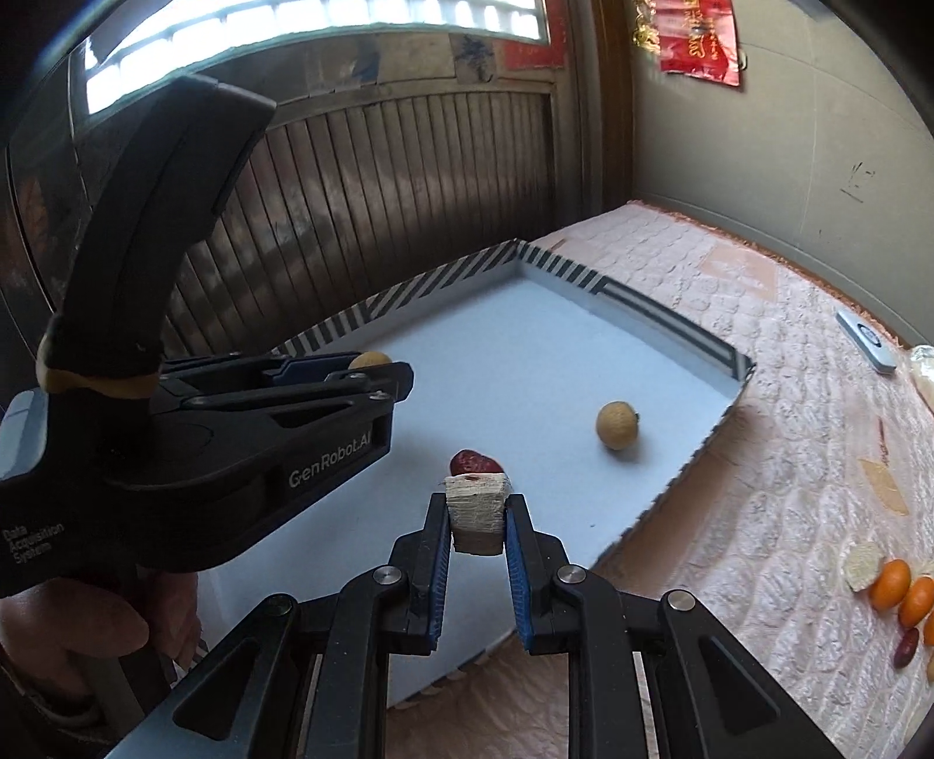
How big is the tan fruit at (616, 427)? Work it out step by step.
Actual size ≈ 2.6 cm
Opposite edges: (616, 452), (618, 400)
Apparent size = √((618 − 616)² + (452 − 400)²) = 52 px
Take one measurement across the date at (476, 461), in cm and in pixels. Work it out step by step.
Actual size ≈ 2.1 cm
Opposite edges: (450, 463), (495, 460)
Apparent size = √((495 − 450)² + (463 − 460)²) = 45 px
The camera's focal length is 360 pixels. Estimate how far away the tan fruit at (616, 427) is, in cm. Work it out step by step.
Depth = focal length × actual size / apparent size = 360 × 2.6 / 52 = 18.0 cm
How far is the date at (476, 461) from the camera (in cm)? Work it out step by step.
Depth = focal length × actual size / apparent size = 360 × 2.1 / 45 = 16.8 cm
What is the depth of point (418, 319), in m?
0.277
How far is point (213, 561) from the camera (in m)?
0.052
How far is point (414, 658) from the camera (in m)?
0.123
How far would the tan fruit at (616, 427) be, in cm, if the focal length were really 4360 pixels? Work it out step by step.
Depth = focal length × actual size / apparent size = 4360 × 2.6 / 52 = 218.0 cm
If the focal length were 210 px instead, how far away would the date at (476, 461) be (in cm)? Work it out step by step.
Depth = focal length × actual size / apparent size = 210 × 2.1 / 45 = 9.8 cm
